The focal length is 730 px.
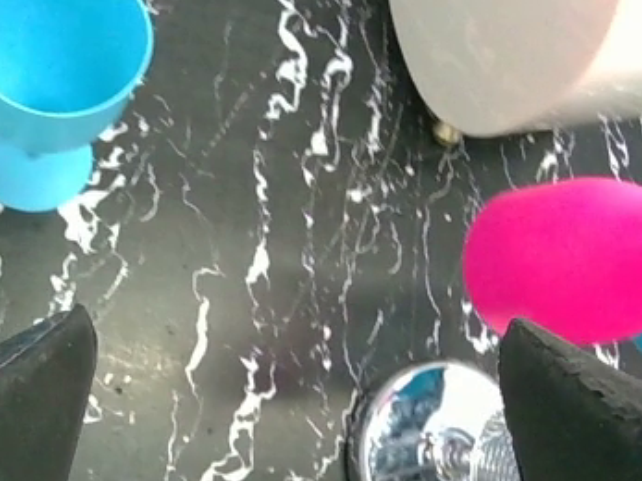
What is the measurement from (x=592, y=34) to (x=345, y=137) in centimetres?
20.6

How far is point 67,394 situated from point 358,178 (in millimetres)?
442

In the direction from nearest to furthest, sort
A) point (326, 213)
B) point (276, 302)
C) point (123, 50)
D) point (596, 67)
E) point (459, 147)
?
point (123, 50) → point (596, 67) → point (276, 302) → point (326, 213) → point (459, 147)

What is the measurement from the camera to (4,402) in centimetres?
10.5

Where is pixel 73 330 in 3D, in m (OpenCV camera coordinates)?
(-0.047, 0.017, 0.136)

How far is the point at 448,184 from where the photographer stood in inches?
23.52

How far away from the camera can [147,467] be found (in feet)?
1.459

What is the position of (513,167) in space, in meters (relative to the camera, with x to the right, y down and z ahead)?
(0.166, -0.063, 0.631)

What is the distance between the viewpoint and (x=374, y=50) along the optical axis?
599 millimetres

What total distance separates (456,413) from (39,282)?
0.297 meters

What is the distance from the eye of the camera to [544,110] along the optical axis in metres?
0.466

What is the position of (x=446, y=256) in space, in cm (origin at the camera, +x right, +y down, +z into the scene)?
(9.9, 1.2, 57.9)

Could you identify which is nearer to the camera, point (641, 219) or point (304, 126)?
point (641, 219)

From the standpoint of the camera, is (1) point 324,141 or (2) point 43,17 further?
(1) point 324,141

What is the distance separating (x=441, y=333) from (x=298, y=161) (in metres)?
0.170

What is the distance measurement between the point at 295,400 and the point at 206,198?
15.2 cm

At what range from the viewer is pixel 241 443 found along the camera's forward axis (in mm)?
473

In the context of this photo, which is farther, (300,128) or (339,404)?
(300,128)

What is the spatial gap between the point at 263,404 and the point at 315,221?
0.138 m

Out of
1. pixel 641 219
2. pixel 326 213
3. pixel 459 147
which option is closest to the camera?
pixel 641 219

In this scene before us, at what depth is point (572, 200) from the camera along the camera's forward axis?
1.074 feet

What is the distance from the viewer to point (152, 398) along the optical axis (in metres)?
0.456

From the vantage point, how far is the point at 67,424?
13.3 centimetres
